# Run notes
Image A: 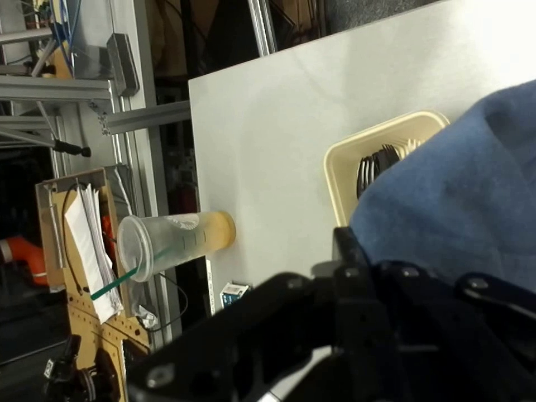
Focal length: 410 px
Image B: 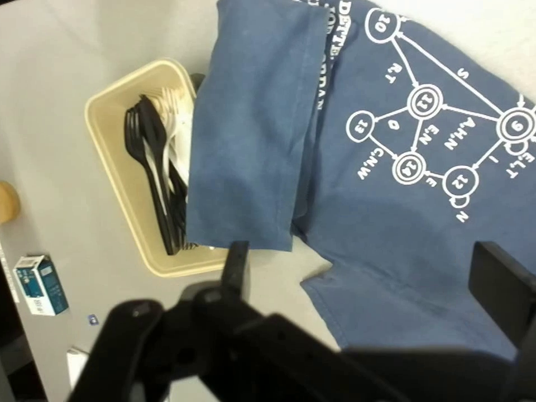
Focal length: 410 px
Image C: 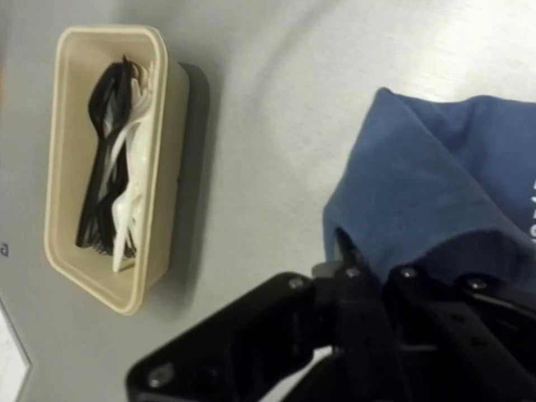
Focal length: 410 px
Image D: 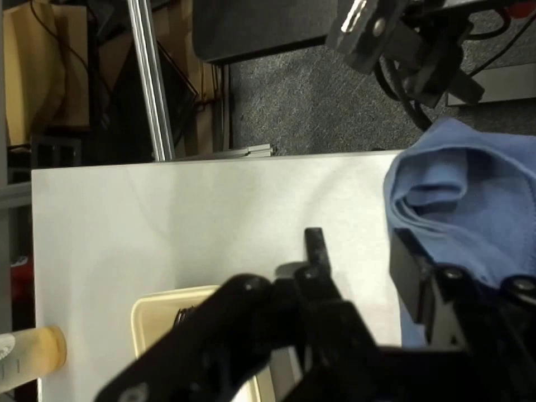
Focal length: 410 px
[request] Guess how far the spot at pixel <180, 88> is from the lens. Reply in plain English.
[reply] In camera coordinates, the spot at pixel <180, 88> has a depth of 153.4 cm.
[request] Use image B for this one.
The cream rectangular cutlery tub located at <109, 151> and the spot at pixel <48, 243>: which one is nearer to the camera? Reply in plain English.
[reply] Between the spot at pixel <48, 243> and the cream rectangular cutlery tub located at <109, 151>, the nearer to the camera turns out to be the cream rectangular cutlery tub located at <109, 151>.
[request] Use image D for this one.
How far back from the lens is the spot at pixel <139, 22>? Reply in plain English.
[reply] In camera coordinates, the spot at pixel <139, 22> has a depth of 113.8 cm.
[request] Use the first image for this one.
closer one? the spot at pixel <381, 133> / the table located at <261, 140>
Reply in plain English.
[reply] Between the spot at pixel <381, 133> and the table located at <261, 140>, the lens is nearest to the spot at pixel <381, 133>.
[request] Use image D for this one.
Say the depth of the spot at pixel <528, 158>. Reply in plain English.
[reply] Looking through the camera, the spot at pixel <528, 158> is about 22.1 cm away.
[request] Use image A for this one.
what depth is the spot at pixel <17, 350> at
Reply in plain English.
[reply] The spot at pixel <17, 350> is at a depth of 243.5 cm.
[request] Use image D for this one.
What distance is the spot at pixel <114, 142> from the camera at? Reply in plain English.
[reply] The spot at pixel <114, 142> is at a depth of 190.8 cm.
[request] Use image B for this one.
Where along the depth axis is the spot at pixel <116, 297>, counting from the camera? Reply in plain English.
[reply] Seen from the camera, the spot at pixel <116, 297> lies at a depth of 64.4 cm.
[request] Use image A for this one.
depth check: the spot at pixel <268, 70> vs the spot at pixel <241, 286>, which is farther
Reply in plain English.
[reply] Measured from the camera, the farther of the spot at pixel <268, 70> and the spot at pixel <241, 286> is the spot at pixel <241, 286>.
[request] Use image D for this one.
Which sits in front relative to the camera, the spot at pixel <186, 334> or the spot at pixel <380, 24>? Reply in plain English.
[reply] Of the spot at pixel <380, 24> and the spot at pixel <186, 334>, the one nearer the lens is the spot at pixel <186, 334>.
